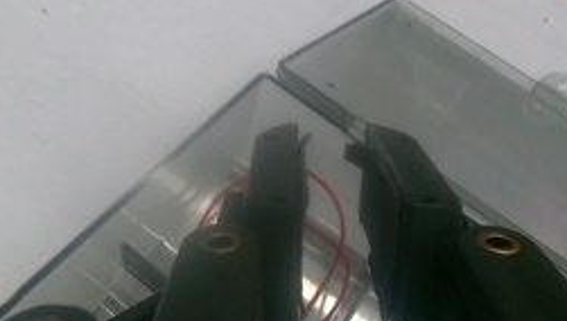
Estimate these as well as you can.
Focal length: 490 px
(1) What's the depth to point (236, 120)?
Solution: 14.9 cm.
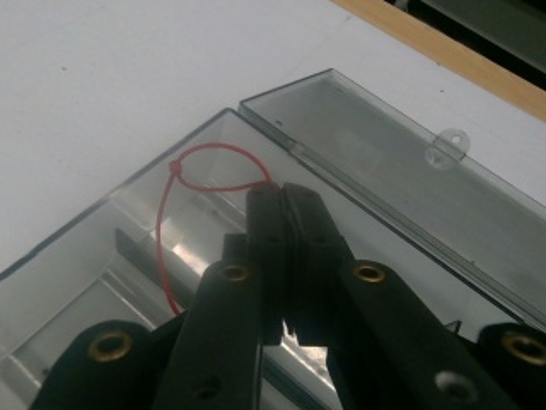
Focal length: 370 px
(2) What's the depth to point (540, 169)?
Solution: 26.0 cm.
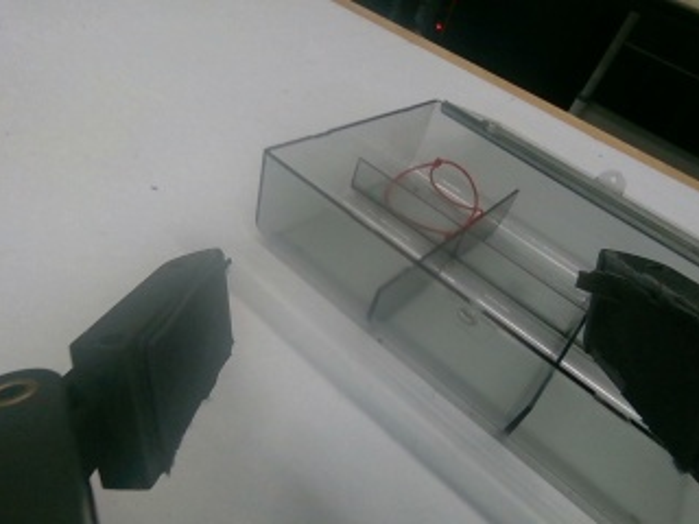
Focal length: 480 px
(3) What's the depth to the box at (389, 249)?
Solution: 14.8 cm.
